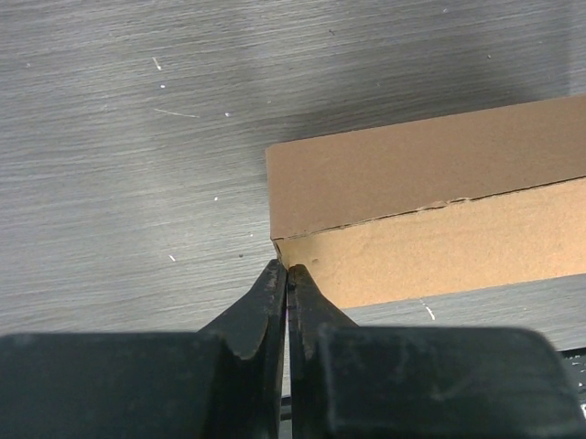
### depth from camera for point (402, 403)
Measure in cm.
3.0 centimetres

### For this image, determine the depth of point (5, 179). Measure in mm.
335 millimetres

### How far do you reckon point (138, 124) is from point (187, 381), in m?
0.335 metres

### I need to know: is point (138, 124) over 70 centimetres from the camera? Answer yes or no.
no

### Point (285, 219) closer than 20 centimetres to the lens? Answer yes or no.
yes

